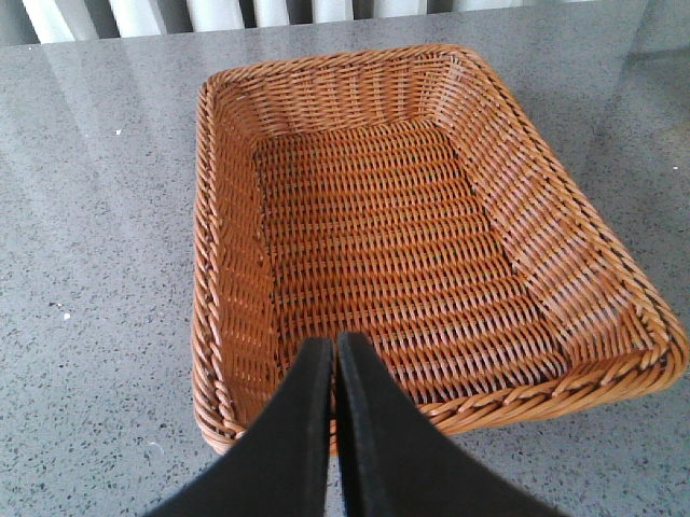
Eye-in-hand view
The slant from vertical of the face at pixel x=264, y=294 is 27 deg.
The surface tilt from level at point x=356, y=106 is 61 deg.
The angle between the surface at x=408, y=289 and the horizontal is 1 deg.
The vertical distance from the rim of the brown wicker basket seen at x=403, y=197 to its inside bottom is 2 inches.
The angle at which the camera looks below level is 49 deg.
